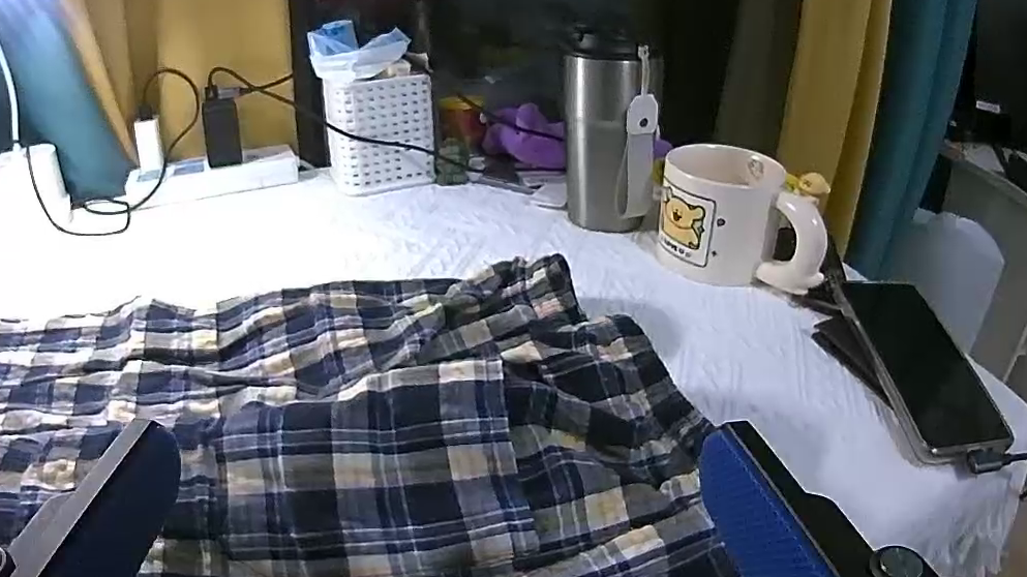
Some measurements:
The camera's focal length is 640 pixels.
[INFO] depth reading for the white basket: 24 inches
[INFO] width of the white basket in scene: 4 inches
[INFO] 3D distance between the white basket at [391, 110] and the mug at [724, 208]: 13 inches
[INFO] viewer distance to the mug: 16 inches
